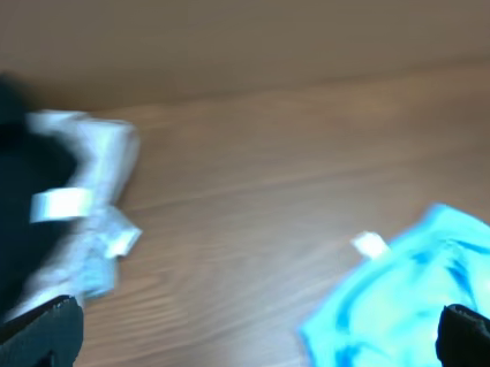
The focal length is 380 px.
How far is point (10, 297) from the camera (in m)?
0.320
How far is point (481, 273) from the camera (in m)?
0.441
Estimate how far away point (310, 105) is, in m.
0.562
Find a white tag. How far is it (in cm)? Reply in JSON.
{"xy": [60, 203], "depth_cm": 33.6}
